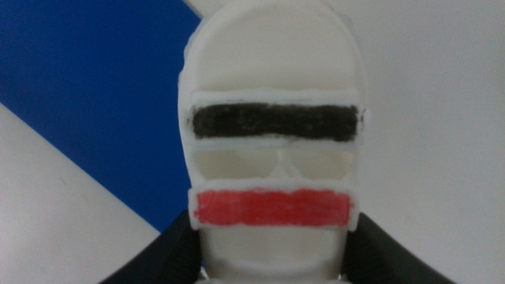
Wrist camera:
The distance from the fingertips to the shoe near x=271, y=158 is 37mm.
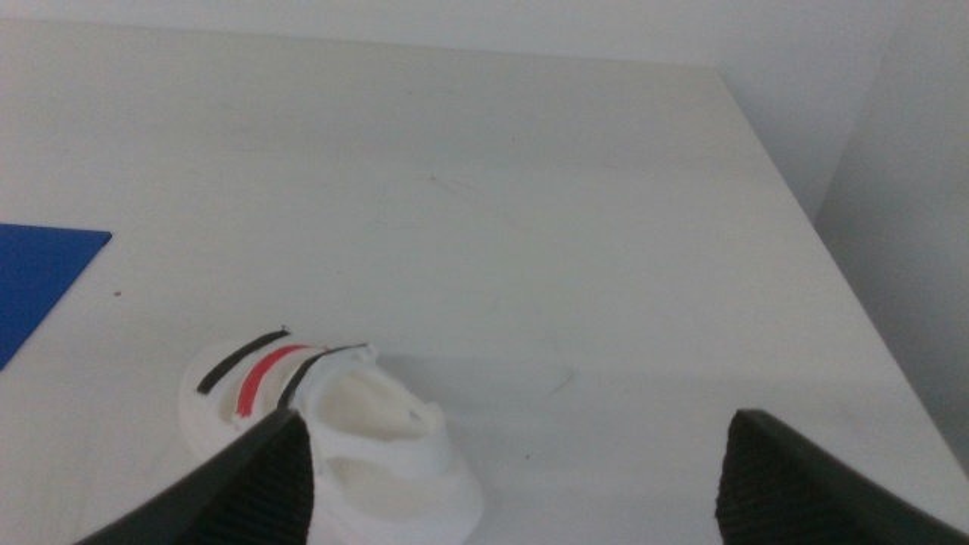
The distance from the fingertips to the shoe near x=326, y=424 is 132mm.
